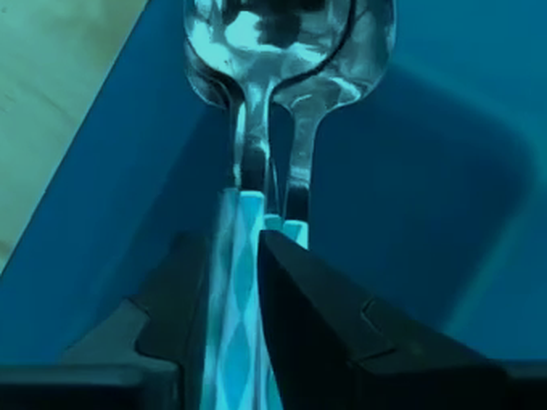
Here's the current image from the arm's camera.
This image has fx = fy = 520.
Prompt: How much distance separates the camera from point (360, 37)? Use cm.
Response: 12 cm

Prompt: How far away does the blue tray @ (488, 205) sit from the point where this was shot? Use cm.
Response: 18 cm

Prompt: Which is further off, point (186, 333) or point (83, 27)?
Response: point (83, 27)

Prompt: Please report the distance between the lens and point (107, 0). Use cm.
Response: 19 cm

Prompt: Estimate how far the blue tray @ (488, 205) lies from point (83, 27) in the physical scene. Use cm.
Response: 16 cm

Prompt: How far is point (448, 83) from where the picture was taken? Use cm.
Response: 18 cm

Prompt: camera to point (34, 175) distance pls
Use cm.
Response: 19 cm

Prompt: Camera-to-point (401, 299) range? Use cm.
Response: 18 cm

